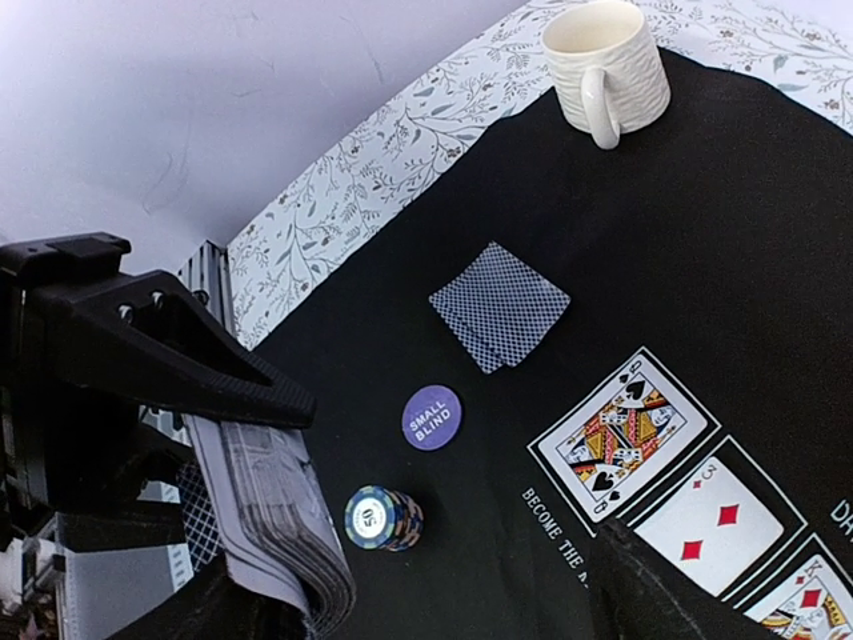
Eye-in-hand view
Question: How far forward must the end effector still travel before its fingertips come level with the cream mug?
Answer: approx. 0.269 m

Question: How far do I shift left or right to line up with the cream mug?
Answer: 0.126 m right

